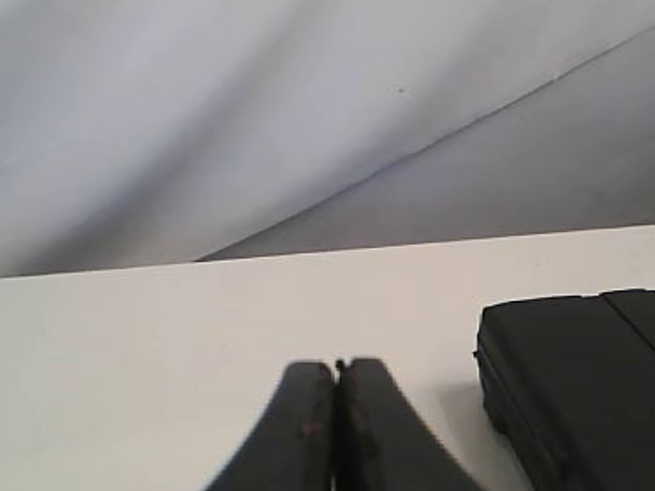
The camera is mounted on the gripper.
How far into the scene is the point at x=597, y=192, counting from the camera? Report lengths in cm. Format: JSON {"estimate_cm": 104.7}
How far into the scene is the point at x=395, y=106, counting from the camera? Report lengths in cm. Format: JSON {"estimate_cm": 97.8}
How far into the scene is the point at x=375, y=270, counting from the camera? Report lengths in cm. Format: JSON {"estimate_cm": 69.4}
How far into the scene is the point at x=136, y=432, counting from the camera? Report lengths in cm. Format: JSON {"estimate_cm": 50.6}
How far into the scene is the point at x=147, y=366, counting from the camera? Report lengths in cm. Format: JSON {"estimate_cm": 57.1}
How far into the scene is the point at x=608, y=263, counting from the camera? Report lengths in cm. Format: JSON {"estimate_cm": 68.0}
